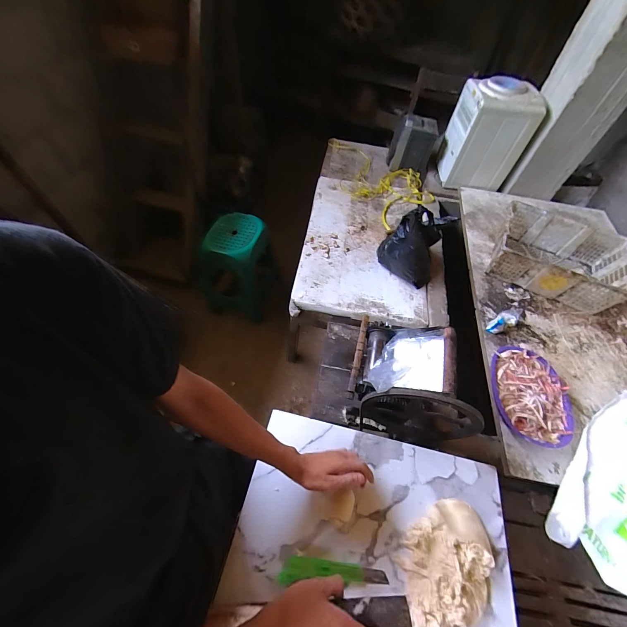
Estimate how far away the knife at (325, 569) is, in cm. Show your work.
Edges: (276, 578), (386, 574)
Actual size parallel to the image plane ≈ 18.8 cm
Apparent size = √((386 - 276)² + (578 - 574)²) = 110 px
Focal length ≈ 290 px
Depth = focal length · actual size / apparent size = 290 · 18.8 / 110 = 49.6 cm
